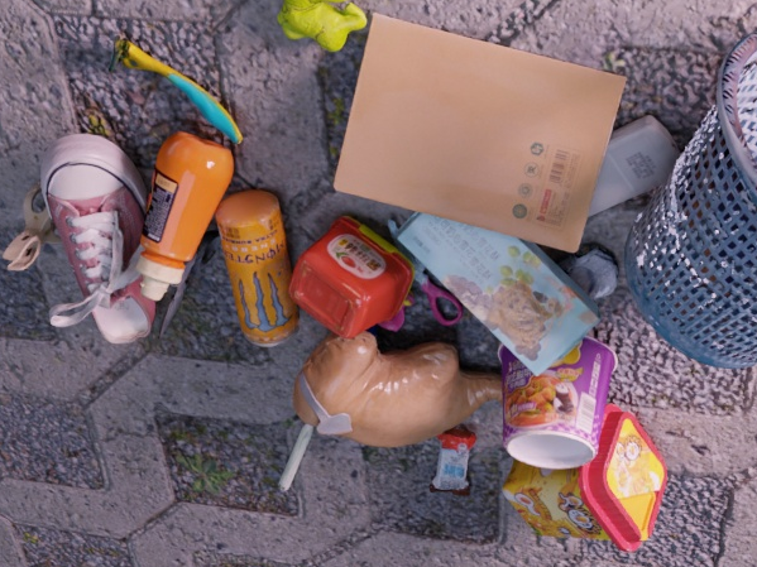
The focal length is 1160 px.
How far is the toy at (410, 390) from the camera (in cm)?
111.6
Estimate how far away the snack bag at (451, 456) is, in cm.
120.6
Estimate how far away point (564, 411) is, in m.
1.00
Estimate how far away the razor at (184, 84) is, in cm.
99.0
